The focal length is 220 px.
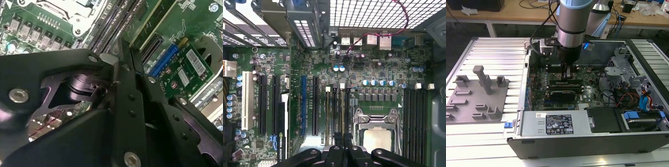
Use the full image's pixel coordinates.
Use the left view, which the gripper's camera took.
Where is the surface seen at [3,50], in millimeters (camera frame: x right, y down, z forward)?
(-109, -34, 220)

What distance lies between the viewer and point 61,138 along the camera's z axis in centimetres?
7.1

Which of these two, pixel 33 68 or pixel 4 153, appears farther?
pixel 33 68

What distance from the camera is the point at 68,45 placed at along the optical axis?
21.4cm

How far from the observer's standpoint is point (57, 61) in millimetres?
99

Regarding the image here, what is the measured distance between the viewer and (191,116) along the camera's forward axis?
0.116m

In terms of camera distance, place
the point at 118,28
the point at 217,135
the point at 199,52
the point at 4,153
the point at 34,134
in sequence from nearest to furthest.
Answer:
the point at 4,153 → the point at 217,135 → the point at 199,52 → the point at 118,28 → the point at 34,134

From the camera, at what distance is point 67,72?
0.328 feet

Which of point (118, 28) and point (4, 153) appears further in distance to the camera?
point (118, 28)

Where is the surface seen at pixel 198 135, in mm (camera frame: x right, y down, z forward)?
(43, 25, 111)

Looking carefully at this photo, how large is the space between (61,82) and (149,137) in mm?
46

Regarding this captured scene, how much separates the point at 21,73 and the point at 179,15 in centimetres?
15.9

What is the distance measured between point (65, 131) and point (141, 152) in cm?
2.5

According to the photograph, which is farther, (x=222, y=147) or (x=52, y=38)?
(x=52, y=38)

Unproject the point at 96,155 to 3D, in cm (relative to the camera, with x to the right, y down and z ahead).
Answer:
(-0.5, 2.2, 7.1)

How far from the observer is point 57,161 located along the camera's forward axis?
0.064 meters

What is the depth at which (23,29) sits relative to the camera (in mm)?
205

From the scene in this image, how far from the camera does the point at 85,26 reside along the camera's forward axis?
20.1 cm

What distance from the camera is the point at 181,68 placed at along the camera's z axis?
0.184m

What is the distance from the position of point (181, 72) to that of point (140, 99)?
94mm

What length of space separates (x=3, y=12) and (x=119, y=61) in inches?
5.10

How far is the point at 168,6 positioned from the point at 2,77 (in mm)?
135

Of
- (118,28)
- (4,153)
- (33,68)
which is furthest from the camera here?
(118,28)
